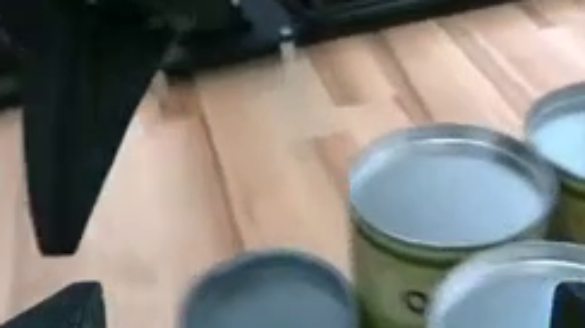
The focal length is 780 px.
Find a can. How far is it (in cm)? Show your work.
Pixel: (451, 185)
Edges: (360, 321), (495, 131)
Apparent span = √((495 − 360)² + (321 − 131)²) = 233 px
Actual span ≈ 8.3 cm
Distance = focal length × actual span ÷ apparent span = 780 × 8.3 ÷ 233 = 27.8 cm
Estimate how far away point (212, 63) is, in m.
0.628
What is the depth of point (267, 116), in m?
0.567
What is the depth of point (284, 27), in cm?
62.5
